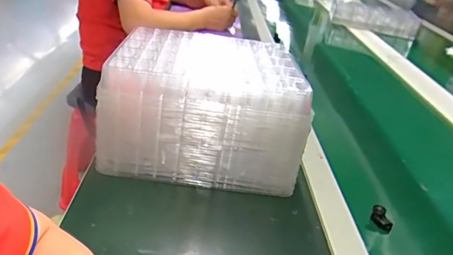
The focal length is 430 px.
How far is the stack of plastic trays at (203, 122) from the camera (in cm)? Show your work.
Edges: (96, 112), (312, 112)
True size ≈ 32.0 cm
Size in the image = 312 - 96 = 216 px
Depth = focal length * true size / size in the image = 430 * 32.0 / 216 = 63.7 cm
